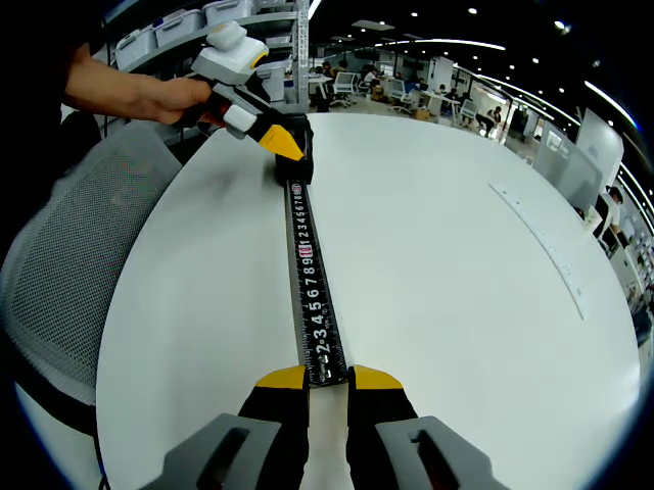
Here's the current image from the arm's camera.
Tell me how wide the tape measure is.
Options: 1.2 centimetres | 2.6 centimetres
-> 2.6 centimetres
What depth would a depth sensor at the camera report for the tape measure?
Options: 8.1 centimetres | 13.0 centimetres | 21.0 centimetres
-> 13.0 centimetres
